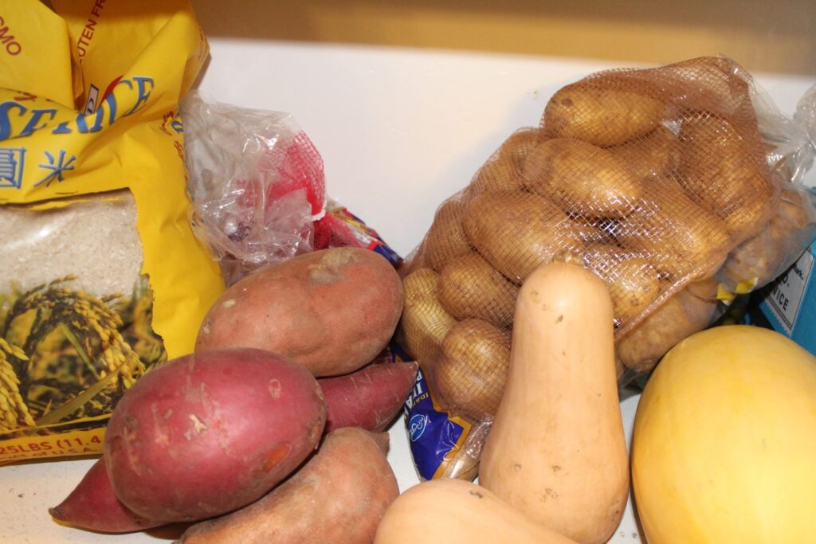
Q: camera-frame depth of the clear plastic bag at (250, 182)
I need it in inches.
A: It's about 28.9 in away.
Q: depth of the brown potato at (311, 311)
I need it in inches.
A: It's about 25.6 in away.
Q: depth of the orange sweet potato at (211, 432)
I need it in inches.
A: It's about 21.7 in away.
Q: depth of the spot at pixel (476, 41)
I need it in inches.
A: It's about 28.5 in away.
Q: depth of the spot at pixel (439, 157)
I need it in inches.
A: It's about 30.6 in away.
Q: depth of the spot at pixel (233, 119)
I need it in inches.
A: It's about 29.8 in away.
